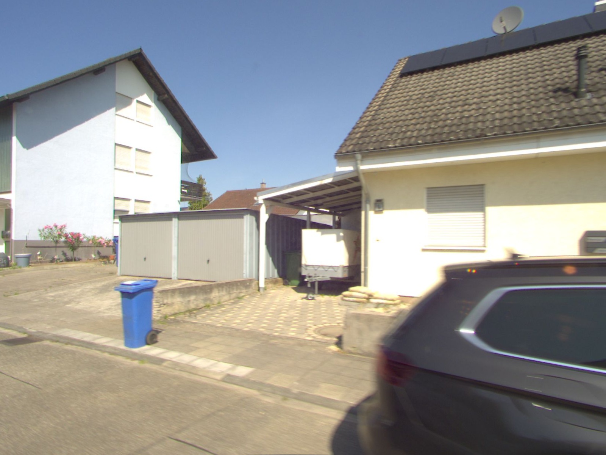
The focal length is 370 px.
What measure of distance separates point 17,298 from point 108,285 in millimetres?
2189

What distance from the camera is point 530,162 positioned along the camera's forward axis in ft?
23.5

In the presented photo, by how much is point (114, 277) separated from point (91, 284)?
113 centimetres

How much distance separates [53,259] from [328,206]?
13069mm

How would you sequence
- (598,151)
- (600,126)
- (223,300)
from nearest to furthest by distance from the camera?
1. (600,126)
2. (598,151)
3. (223,300)

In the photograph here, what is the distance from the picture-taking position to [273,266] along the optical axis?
37.4ft

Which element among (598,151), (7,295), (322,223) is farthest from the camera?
(322,223)

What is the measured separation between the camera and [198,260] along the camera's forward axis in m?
11.1

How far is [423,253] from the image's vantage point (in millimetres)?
8008

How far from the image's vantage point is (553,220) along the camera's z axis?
22.8 ft

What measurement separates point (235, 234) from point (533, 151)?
7.20 metres

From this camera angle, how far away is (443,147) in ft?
23.8

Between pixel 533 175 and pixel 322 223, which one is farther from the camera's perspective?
pixel 322 223

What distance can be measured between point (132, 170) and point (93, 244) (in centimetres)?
459

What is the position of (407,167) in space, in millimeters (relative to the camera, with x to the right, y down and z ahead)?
(2225, -1215, 8041)

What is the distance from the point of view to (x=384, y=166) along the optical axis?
7908mm

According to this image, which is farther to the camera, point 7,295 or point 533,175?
point 7,295

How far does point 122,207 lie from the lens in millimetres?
20061

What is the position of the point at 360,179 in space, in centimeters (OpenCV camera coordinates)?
(149, -122, 990)

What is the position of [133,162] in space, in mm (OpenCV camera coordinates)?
(-9603, -3511, 20676)

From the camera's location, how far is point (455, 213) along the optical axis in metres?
7.83

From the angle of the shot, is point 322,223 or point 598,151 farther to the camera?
point 322,223

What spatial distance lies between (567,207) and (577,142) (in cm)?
115
